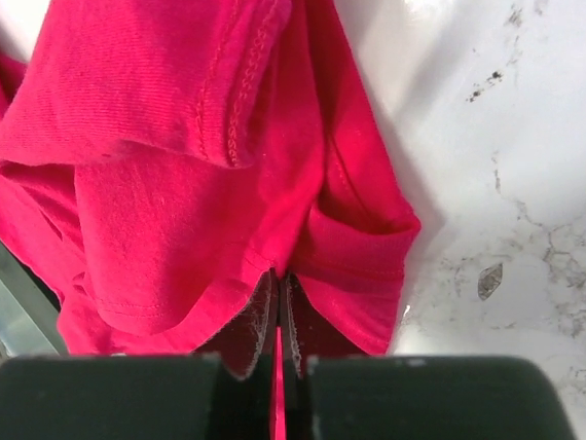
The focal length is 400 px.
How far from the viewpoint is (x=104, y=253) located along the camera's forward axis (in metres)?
0.158

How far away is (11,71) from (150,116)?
0.216 metres

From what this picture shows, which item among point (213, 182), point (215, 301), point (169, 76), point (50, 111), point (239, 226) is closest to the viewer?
point (169, 76)

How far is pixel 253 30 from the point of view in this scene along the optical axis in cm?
8.5

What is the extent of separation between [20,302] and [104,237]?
1.702 ft

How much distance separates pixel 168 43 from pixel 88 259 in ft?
0.378

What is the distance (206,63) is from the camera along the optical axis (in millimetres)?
85

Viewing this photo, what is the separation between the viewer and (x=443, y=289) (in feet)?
0.421

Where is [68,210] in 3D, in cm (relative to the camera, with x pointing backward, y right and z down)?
(-18.2, -10.4, -0.5)

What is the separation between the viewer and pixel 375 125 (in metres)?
0.119

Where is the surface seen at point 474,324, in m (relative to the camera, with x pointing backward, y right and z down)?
(-0.127, 0.057, 0.033)

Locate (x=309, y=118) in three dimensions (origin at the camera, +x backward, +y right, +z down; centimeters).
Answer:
(-12.1, 0.5, -3.0)

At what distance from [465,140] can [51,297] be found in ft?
1.577

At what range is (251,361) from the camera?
7.3 cm

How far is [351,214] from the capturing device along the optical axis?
132 mm

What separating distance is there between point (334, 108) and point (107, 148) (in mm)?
65

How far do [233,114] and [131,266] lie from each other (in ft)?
0.324

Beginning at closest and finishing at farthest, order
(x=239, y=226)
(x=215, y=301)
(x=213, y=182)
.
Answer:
(x=213, y=182) < (x=239, y=226) < (x=215, y=301)

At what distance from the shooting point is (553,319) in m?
0.111

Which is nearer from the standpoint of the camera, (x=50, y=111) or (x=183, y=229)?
(x=50, y=111)

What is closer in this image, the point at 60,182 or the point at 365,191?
the point at 365,191

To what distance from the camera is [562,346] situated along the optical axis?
11.2 centimetres

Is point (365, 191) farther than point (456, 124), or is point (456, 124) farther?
point (365, 191)
